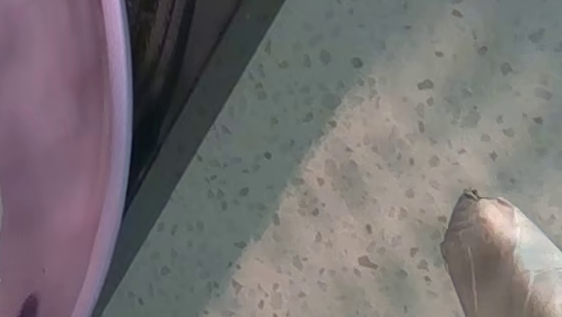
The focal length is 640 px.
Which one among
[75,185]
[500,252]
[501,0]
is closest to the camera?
[500,252]

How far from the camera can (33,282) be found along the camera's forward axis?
0.135m

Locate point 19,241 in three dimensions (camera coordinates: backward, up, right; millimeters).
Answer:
(-138, -18, -59)

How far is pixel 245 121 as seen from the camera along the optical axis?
0.200m

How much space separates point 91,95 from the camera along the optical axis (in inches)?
5.22

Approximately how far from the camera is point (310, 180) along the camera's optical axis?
19.8 centimetres

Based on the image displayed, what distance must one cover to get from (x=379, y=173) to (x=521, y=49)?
0.047 m

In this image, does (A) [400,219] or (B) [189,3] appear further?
(A) [400,219]

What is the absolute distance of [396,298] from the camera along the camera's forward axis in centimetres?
19.6

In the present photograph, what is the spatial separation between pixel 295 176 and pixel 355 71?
0.113ft

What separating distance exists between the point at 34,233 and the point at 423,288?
0.114 meters

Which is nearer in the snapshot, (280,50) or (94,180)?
(94,180)

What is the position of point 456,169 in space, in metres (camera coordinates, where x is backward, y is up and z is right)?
(-0.188, -0.004, 0.047)

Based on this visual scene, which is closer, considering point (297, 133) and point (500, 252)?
point (500, 252)

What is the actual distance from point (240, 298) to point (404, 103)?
7.8 centimetres

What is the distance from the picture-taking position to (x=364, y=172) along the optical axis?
0.637ft

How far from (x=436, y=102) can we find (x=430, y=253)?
42mm

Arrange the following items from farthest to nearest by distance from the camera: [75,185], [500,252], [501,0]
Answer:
[501,0] > [75,185] > [500,252]

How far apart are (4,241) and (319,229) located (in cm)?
9.6

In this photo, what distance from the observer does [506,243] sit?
107 millimetres

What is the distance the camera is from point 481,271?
0.364ft

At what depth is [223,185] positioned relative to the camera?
0.670ft

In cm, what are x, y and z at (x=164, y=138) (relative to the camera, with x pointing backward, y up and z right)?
(-14.6, 0.5, -2.7)
